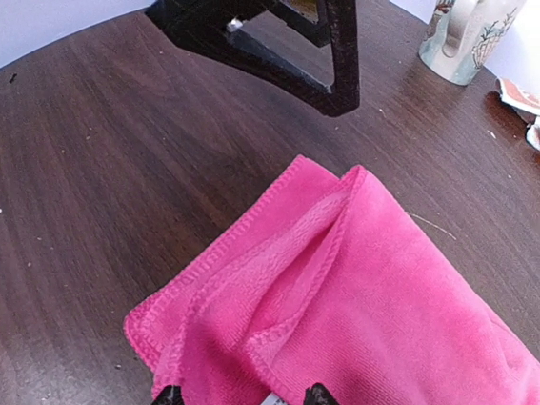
Suppose the arm on whichever side of the frame is closer handles the shell-print mug at 458,57. Is that the left-side arm? no
Suppose the image is cut down the middle and the two halves trade places. Would the shell-print mug at 458,57 then sit in the left-hand half? yes
